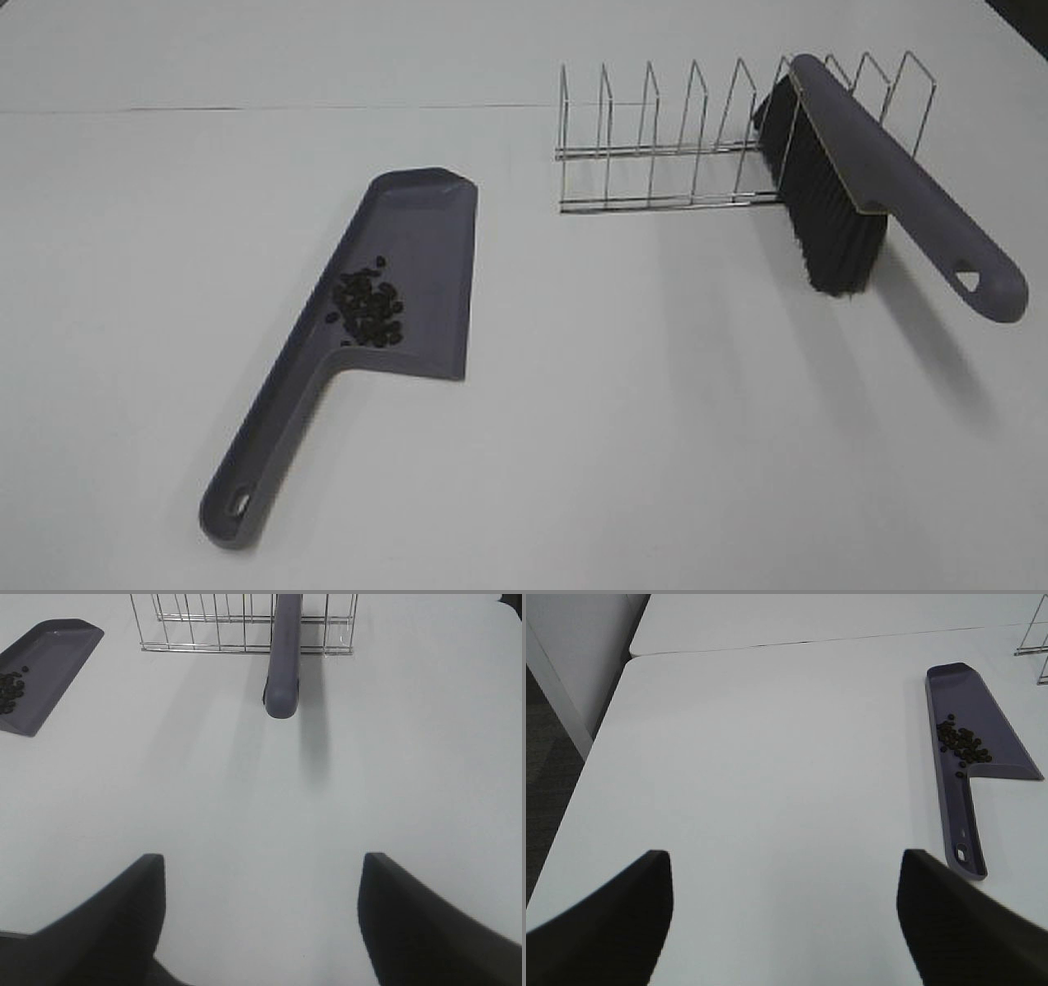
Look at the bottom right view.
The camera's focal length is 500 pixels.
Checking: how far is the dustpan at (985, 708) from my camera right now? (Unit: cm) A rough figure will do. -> 49 cm
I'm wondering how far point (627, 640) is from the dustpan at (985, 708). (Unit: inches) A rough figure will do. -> 19 in
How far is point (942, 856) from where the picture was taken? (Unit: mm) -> 390 mm
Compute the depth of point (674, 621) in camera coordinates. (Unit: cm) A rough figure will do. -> 67 cm
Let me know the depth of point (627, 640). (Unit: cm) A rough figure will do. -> 71 cm
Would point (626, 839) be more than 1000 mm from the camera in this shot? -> No
